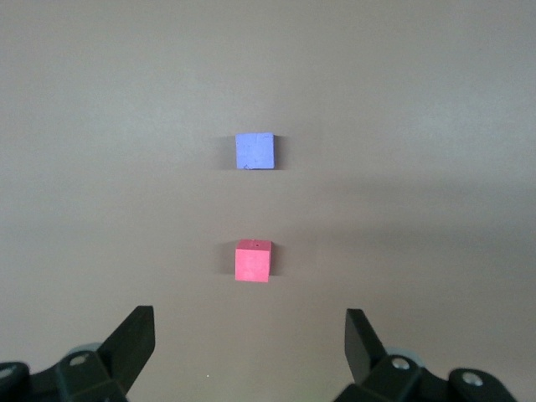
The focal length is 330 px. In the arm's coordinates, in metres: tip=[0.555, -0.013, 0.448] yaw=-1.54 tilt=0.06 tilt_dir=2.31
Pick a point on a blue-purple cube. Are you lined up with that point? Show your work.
Blue-purple cube: pixel (255, 152)
Where the gripper would land: (276, 207)
Offset right in the image ~ -0.030 m
Offset up in the image ~ 0.100 m
Image right, in the arm's axes = (cos(yaw), sin(yaw)) = (cos(-1.54), sin(-1.54)) = (0.031, -1.000)
Image up, in the arm's axes = (-sin(yaw), cos(yaw)) = (1.000, 0.031)
Move = offset right * image right + offset up * image up = -0.030 * (0.031, -1.000) + 0.100 * (1.000, 0.031) = (0.099, 0.033) m
Goal = tip + move = (0.555, -0.013) + (0.099, 0.033) = (0.654, 0.020) m
Distance to move = sqrt(0.099**2 + 0.033**2) = 0.104 m
Lined up (within 0.02 m)? 0.104 >= 0.02, so no
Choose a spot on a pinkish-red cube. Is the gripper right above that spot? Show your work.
Pinkish-red cube: pixel (253, 260)
Where the gripper would land: (276, 207)
Offset right in the image ~ -0.040 m
Offset up in the image ~ -0.089 m
Image right, in the arm's axes = (cos(yaw), sin(yaw)) = (cos(-1.54), sin(-1.54)) = (0.031, -1.000)
Image up, in the arm's axes = (-sin(yaw), cos(yaw)) = (1.000, 0.031)
Move = offset right * image right + offset up * image up = -0.040 * (0.031, -1.000) + (-0.089) * (1.000, 0.031) = (-0.090, 0.037) m
Goal = tip + move = (0.555, -0.013) + (-0.090, 0.037) = (0.465, 0.024) m
Distance to move = sqrt((-0.090)**2 + 0.037**2) = 0.097 m
Lined up (within 0.02 m)? 0.097 >= 0.02, so no
